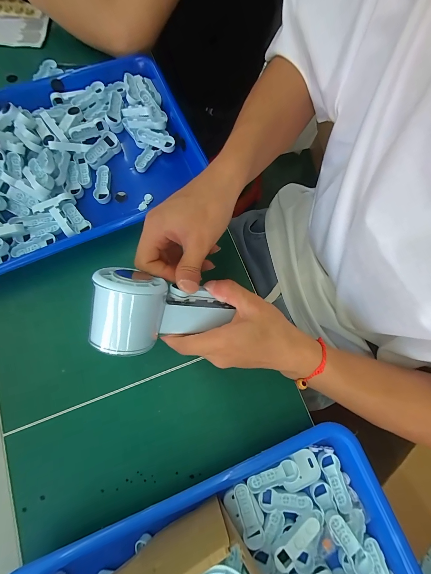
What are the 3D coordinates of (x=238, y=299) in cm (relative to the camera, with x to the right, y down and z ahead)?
(2.1, 1.1, 22.1)

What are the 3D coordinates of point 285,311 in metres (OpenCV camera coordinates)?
(0.101, 0.035, 0.357)

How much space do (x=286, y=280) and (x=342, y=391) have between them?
0.16 meters

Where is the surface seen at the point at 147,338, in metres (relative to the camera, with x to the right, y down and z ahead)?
(-0.056, 0.042, 0.202)

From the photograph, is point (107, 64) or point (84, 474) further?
point (107, 64)

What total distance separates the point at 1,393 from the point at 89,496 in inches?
5.35

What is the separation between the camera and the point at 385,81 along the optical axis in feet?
0.59

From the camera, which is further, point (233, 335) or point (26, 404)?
point (26, 404)

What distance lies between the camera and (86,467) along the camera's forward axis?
0.24 metres

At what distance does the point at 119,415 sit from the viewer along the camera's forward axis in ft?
0.85

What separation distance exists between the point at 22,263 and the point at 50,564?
26.7 cm

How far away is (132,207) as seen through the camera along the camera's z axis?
31.8cm

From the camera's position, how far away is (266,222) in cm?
41.4

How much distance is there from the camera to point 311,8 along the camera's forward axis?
0.739ft

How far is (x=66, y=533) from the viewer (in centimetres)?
22.2

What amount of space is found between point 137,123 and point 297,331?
324 millimetres

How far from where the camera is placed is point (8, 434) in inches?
9.68

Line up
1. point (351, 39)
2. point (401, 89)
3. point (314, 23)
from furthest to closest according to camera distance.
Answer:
point (314, 23) → point (351, 39) → point (401, 89)

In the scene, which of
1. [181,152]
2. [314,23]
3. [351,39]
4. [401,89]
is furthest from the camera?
[181,152]

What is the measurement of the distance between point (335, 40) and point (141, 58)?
262 mm

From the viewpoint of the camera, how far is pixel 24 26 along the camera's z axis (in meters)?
0.37

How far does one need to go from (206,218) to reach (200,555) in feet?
0.79
